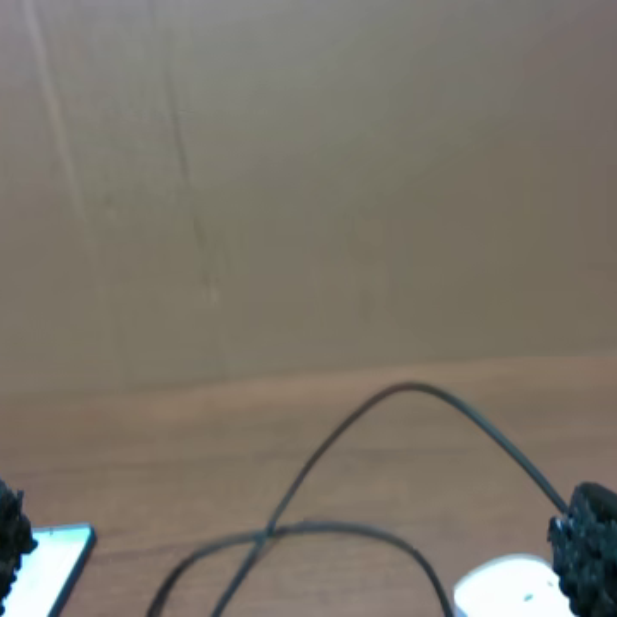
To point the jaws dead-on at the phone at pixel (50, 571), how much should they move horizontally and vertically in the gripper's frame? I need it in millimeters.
188 millimeters left, 281 millimeters down.
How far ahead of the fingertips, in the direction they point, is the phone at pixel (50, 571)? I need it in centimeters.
22 centimeters.
